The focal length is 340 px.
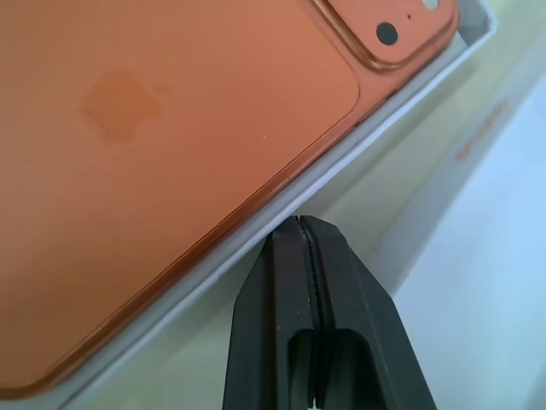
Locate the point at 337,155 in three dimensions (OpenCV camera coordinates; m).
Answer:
(0.018, -0.013, 0.088)

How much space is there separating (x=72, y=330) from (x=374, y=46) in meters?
0.10

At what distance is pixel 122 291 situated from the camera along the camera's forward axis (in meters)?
0.07

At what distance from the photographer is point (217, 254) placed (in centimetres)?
8.0

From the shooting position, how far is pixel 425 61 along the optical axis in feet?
0.32

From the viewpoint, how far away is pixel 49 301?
0.07 meters

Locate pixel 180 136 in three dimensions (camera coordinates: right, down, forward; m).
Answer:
(-0.020, -0.016, 0.078)

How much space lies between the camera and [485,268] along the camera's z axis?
4.22 inches

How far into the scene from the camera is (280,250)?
7.0 centimetres

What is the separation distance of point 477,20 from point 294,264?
0.11m

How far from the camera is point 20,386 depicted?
0.07m

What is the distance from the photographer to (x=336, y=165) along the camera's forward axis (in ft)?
0.28

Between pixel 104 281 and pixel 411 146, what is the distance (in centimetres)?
10.3

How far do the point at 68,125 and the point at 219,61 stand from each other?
38 millimetres

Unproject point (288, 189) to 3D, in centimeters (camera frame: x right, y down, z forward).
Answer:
(0.5, -0.4, 8.5)

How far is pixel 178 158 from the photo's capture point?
77 mm

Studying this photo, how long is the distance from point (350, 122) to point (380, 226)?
3.9cm

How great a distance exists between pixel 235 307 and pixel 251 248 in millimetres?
22

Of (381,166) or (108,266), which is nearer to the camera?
(108,266)

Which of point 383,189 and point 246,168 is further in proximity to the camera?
point 383,189
